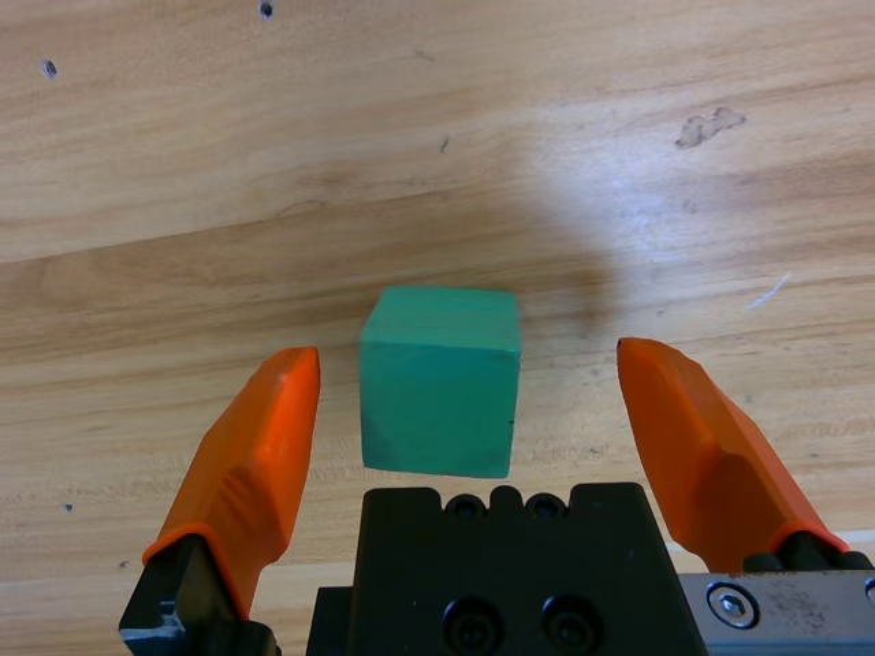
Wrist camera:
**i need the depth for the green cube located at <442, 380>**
13.5 cm

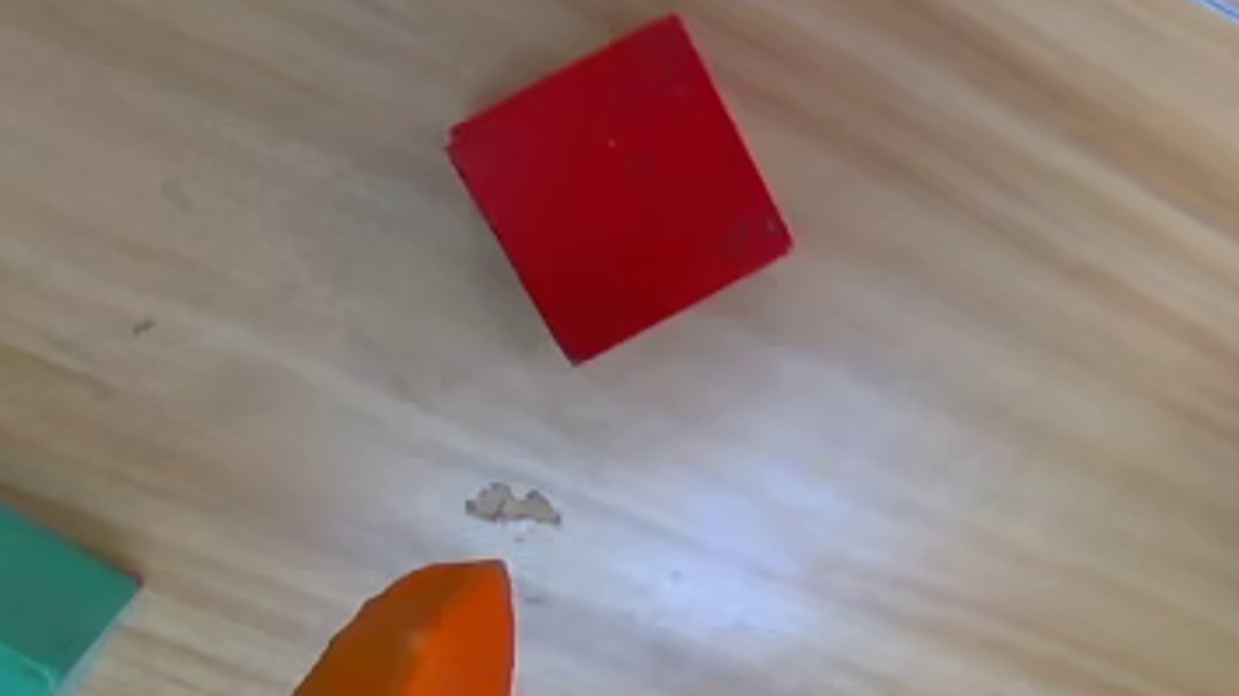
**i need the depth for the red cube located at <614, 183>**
20.8 cm

